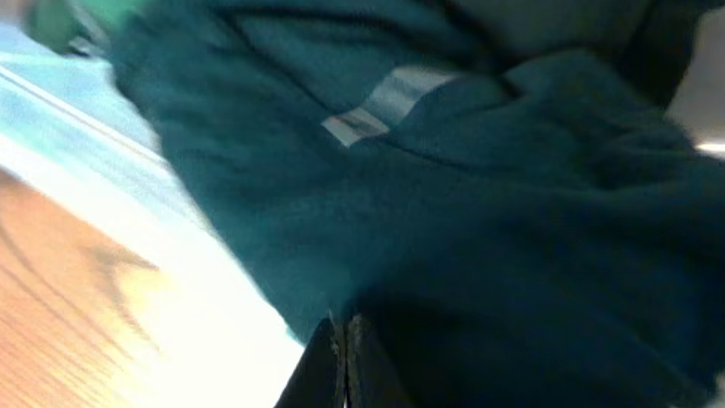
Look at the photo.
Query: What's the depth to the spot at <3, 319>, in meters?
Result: About 0.328 m.
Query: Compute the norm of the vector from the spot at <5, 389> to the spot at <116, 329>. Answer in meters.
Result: About 0.109 m.
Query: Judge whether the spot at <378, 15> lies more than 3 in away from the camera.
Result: Yep.
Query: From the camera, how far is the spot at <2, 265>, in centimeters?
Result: About 32.4 cm.
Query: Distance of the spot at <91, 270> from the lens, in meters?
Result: About 0.306 m.
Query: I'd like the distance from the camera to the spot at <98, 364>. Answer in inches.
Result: About 12.3 in.
